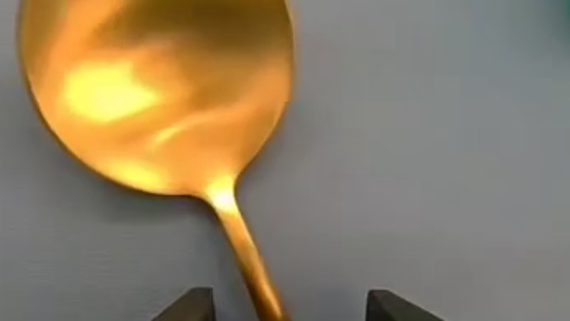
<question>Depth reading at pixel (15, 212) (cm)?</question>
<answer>~10.1 centimetres</answer>
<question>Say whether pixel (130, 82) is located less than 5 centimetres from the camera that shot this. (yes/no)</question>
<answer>no</answer>
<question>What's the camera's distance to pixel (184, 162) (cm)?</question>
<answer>~10.4 centimetres</answer>
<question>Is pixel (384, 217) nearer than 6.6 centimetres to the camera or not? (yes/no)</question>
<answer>no</answer>
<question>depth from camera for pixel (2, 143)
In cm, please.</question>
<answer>~10.2 centimetres</answer>
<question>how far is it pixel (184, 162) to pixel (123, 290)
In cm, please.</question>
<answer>~2.9 centimetres</answer>
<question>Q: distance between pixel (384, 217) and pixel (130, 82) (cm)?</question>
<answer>~6.0 centimetres</answer>
